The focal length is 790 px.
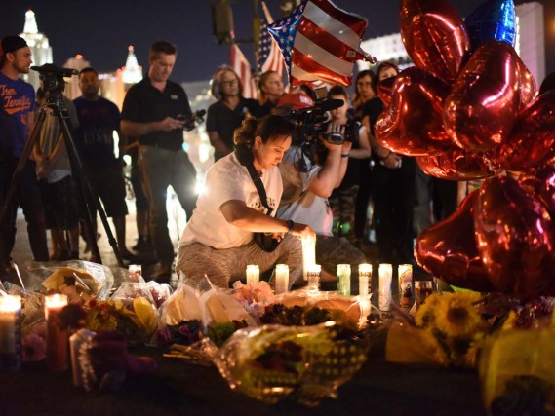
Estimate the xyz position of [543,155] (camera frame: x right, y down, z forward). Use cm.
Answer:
(106, -21, 317)

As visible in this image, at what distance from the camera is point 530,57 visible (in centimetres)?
1655

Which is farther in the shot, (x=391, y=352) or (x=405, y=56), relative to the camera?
(x=405, y=56)

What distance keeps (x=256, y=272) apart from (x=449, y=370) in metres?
1.49

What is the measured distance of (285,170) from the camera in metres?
5.22

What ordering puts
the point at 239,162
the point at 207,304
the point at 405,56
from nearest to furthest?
the point at 207,304
the point at 239,162
the point at 405,56

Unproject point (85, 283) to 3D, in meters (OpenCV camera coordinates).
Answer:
(-1.02, 0.40, 4.19)

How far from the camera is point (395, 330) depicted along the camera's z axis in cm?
332

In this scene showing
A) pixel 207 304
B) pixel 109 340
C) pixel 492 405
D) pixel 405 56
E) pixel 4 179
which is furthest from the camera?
pixel 405 56

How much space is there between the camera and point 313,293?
402 cm

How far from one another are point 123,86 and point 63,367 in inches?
1066

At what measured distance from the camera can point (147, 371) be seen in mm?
3090

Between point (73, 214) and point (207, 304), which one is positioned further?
point (73, 214)

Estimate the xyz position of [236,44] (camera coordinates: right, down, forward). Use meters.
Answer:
(-0.70, -2.81, 13.61)

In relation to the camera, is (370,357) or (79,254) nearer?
(370,357)

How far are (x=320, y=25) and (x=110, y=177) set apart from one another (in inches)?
113

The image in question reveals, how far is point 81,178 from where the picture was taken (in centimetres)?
537

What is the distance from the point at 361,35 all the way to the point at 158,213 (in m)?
2.20

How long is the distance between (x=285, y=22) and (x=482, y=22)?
5.83ft

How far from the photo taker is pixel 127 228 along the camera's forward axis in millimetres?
10534

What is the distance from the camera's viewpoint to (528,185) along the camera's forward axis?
10.8ft

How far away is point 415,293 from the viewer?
4.19 metres

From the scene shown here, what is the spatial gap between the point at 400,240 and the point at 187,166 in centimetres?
184
